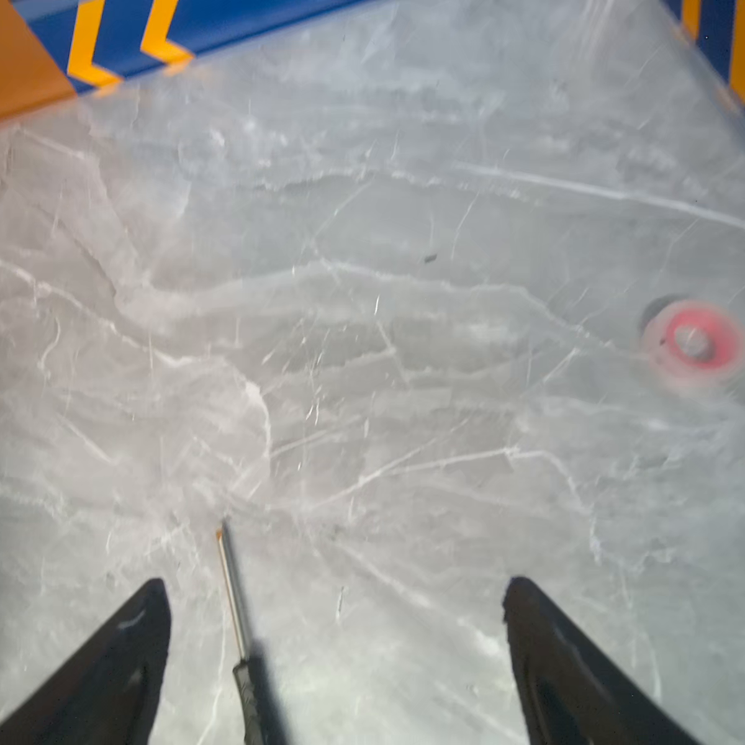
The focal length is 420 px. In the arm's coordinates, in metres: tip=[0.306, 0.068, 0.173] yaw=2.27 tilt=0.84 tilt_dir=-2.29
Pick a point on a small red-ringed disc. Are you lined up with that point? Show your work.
Small red-ringed disc: pixel (694, 341)
Going straight down, the gripper lands at: (388, 565)
Error right in the image ~ 0.194 m
Error up in the image ~ 0.122 m
Image right, in the arm's axes = (cos(yaw), sin(yaw)) = (cos(2.27), sin(2.27)) = (-0.644, 0.765)
Image up, in the arm's axes = (-sin(yaw), cos(yaw)) = (-0.765, -0.644)
Move = error right * image right + error up * image up = 0.194 * (-0.644, 0.765) + 0.122 * (-0.765, -0.644) = (-0.218, 0.070) m
Goal = tip + move = (0.306, 0.068) + (-0.218, 0.070) = (0.088, 0.138) m
Distance to move = sqrt((-0.218)**2 + 0.070**2) = 0.229 m
Lined up (within 0.02 m)? 0.229 >= 0.02, so no
